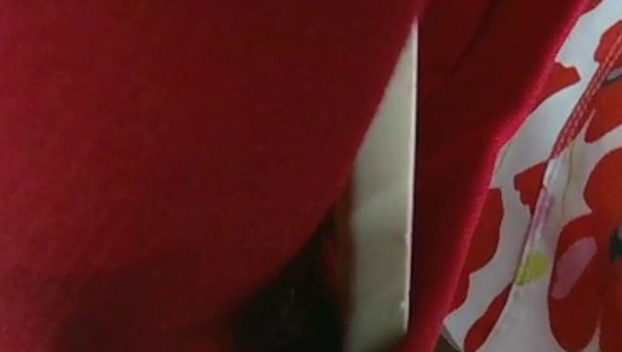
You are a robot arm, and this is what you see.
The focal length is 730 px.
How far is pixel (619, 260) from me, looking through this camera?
14.6cm.
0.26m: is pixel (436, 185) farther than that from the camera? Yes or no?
No.
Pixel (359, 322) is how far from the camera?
9.5cm.
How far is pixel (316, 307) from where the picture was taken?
10.7cm.
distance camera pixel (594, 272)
15.1cm.
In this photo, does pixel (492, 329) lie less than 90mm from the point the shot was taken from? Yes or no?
No.
